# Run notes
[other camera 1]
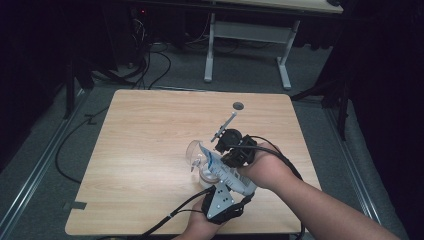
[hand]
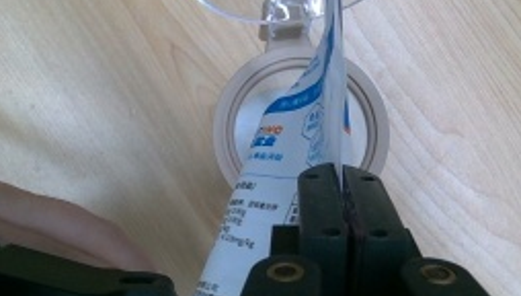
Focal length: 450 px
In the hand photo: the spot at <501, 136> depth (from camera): 29.3 centimeters
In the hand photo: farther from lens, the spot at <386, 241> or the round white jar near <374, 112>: The round white jar near <374, 112>
